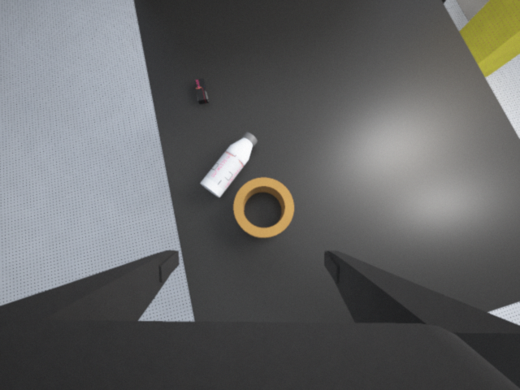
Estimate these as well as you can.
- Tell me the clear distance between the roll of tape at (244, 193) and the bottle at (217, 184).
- 2.7 cm
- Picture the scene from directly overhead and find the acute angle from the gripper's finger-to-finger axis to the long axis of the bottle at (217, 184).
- 55 deg
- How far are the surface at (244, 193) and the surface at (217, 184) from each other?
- 5.3 cm
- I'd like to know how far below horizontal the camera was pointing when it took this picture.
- 77 deg
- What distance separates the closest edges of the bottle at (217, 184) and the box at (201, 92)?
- 12.0 cm
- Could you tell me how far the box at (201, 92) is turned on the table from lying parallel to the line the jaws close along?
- 77 deg
